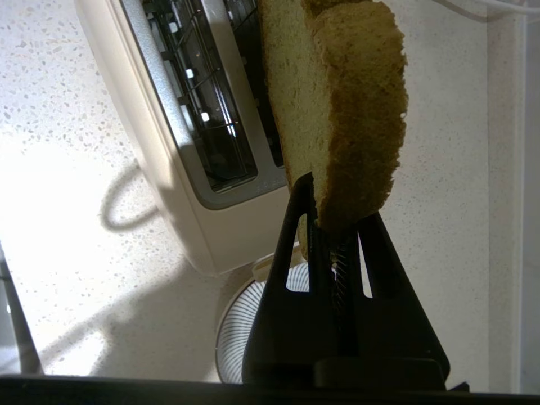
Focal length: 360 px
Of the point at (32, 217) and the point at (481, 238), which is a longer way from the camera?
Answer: the point at (481, 238)
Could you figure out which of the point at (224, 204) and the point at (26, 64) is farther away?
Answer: the point at (26, 64)
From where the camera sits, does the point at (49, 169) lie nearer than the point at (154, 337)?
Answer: yep
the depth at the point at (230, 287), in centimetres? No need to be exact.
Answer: about 39 centimetres
